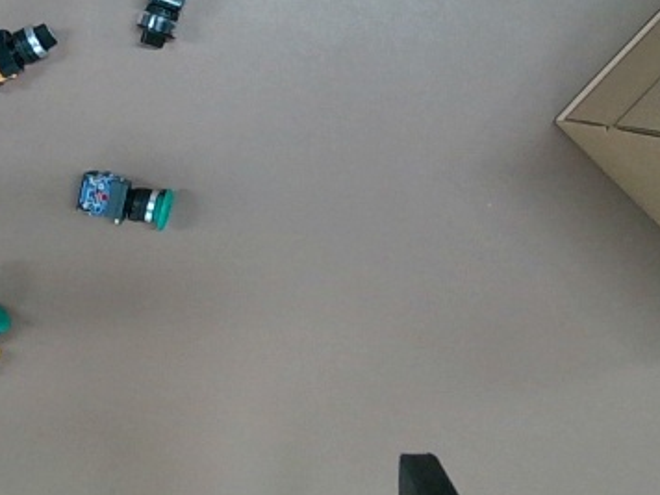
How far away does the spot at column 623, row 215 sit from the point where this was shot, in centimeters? roughly 70.2 cm
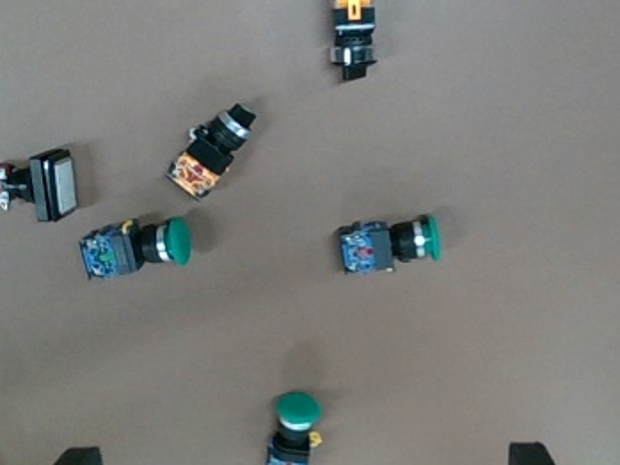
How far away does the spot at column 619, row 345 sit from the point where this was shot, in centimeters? roughly 60.4 cm
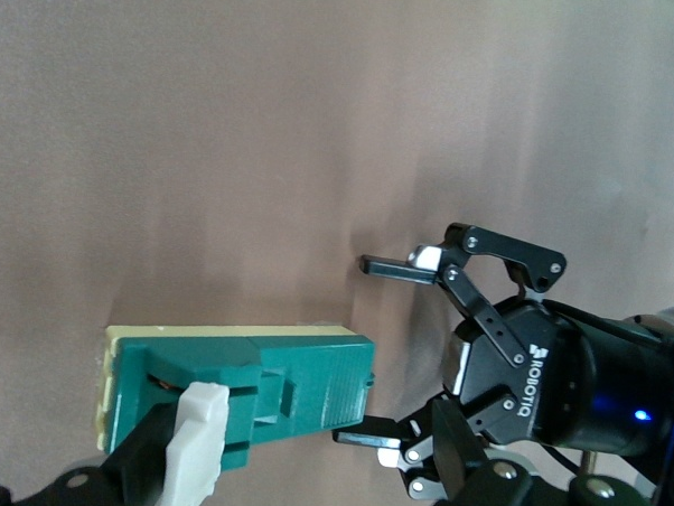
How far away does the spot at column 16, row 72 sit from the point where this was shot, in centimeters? roughly 14.4 cm
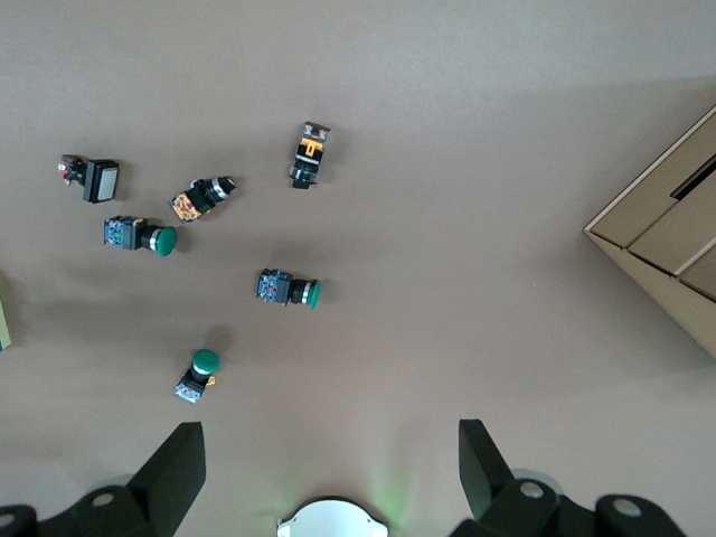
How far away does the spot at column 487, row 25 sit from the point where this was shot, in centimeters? roughly 47.4 cm
